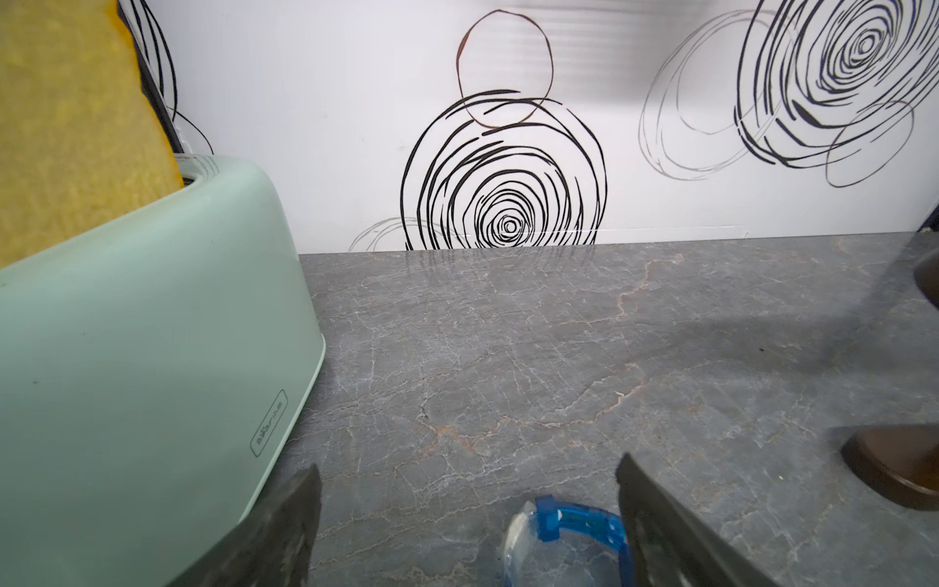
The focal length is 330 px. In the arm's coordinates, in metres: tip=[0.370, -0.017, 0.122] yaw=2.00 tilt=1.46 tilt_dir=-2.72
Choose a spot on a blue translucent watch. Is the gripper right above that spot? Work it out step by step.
Blue translucent watch: at (546, 516)
Going straight down, the gripper lands: below the picture
Error right in the picture ≈ 0.047 m
Error up in the picture ≈ 0.039 m
Picture right, in the arm's axes = (cos(yaw), sin(yaw)) = (cos(2.00), sin(2.00)) = (-0.416, 0.909)
Picture up, in the arm's axes = (-sin(yaw), cos(yaw)) = (-0.909, -0.416)
Move = error right × picture right + error up × picture up = 0.047 × (-0.416, 0.909) + 0.039 × (-0.909, -0.416) = (-0.055, 0.026) m
Goal = tip + move = (0.370, -0.017) + (-0.055, 0.026) = (0.315, 0.009) m
Length of the move = √((-0.055)² + 0.026²) = 0.061 m
Lined up (within 0.02 m)? 0.061 ≥ 0.02, so no
